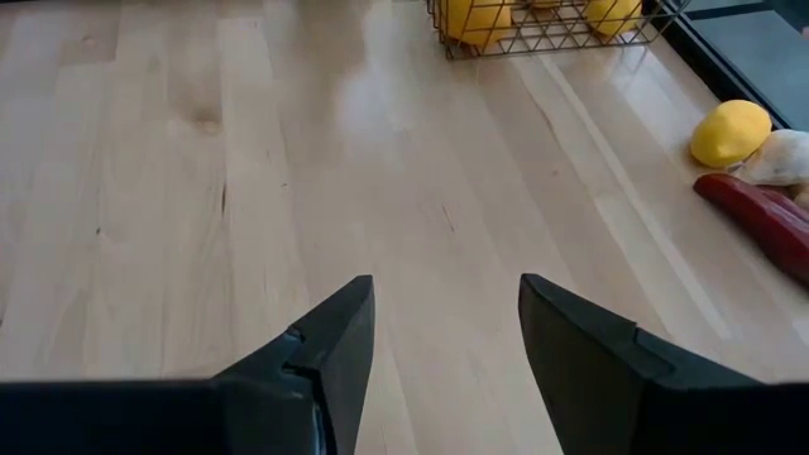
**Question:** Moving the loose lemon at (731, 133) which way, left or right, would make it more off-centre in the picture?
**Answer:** right

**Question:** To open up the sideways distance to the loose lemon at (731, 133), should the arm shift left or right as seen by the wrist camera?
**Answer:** left

